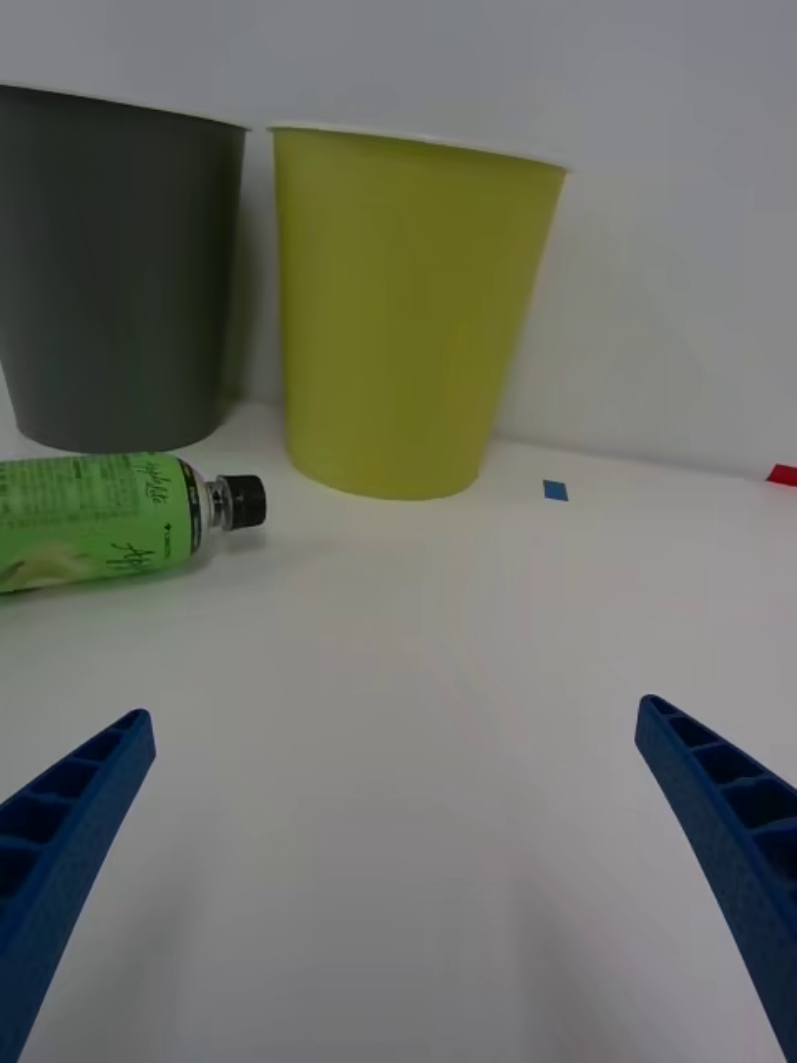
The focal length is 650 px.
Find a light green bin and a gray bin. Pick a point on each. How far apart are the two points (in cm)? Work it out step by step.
Light green bin: pixel (409, 314), depth ≈ 40.7 cm
Gray bin: pixel (117, 273), depth ≈ 42.2 cm
Difference in the image plane ≈ 19.3 cm
Depth difference = 42.2 - 40.7 = 1.5 cm
Distance = sqrt(difference in the image plane^2 + depth difference^2) = sqrt(19.3^2 + 1.5^2) = 19.4 cm
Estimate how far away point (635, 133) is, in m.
0.490
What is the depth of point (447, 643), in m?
0.340
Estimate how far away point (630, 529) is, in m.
0.495
